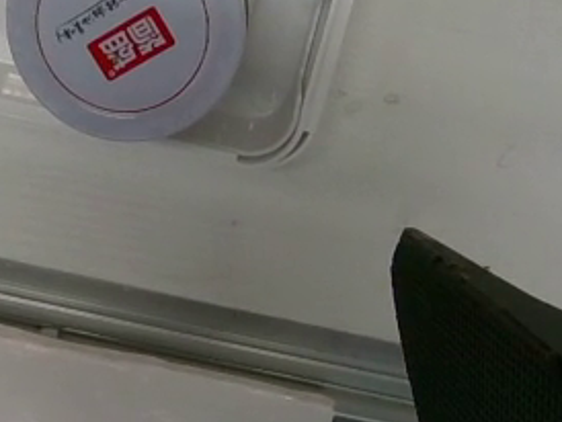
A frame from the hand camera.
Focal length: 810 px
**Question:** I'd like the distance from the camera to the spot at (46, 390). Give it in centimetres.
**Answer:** 36.7cm

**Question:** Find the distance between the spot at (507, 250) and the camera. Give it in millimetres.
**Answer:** 344mm

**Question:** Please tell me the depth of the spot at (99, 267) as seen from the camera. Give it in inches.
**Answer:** 13.6in

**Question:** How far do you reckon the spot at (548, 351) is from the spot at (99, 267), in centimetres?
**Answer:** 27.4cm

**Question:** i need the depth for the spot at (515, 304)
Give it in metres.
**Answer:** 0.111m

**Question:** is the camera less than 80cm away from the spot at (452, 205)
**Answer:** Yes

